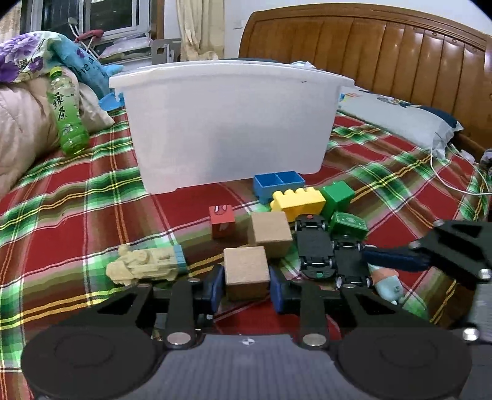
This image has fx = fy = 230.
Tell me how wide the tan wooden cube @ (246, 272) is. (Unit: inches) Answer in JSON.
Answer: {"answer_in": 1}
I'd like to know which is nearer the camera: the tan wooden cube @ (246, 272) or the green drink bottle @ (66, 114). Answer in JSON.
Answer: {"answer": "tan wooden cube"}
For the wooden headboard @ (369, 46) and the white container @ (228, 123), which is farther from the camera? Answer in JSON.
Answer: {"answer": "wooden headboard"}
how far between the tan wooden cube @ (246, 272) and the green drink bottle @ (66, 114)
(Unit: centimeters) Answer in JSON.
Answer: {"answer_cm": 46}
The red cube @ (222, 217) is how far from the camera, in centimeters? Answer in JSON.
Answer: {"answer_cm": 19}
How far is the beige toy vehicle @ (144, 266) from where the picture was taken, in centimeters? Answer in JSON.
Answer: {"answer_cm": 15}
